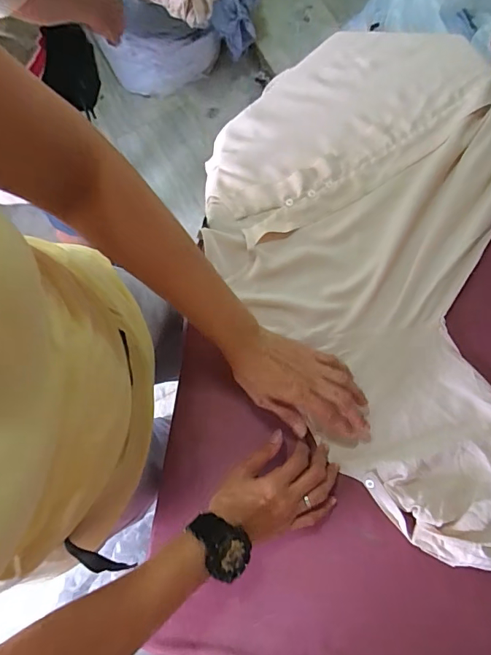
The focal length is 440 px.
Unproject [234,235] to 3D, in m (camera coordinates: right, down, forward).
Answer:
(-0.013, -0.121, 0.599)

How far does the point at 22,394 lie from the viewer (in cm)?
25.9

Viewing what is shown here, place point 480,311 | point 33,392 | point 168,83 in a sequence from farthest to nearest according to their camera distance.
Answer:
point 168,83 > point 480,311 > point 33,392

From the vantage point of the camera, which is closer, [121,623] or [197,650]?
[121,623]

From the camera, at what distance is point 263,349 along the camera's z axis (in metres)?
0.46

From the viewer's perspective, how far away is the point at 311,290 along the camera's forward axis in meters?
0.56

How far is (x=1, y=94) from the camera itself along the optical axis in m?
0.28

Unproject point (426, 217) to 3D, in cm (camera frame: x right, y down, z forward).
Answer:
(23.3, -14.0, 55.9)

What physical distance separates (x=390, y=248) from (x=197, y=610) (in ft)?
1.61

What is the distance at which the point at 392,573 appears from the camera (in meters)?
0.46

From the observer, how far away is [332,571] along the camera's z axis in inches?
18.53

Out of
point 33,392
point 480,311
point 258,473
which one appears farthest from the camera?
point 480,311

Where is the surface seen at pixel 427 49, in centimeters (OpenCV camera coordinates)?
(25.9, -39.1, 62.9)

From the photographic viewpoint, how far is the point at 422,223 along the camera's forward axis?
1.833 ft

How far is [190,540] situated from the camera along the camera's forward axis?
420mm

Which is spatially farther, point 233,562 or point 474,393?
point 474,393

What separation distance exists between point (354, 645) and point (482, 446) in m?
0.26

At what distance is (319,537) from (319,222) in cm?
39.4

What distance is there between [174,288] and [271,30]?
155.5cm

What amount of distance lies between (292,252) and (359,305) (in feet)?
0.37

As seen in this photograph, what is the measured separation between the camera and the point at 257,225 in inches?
23.78

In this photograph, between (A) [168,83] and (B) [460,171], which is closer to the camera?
(B) [460,171]

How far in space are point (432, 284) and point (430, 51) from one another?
1.146 ft
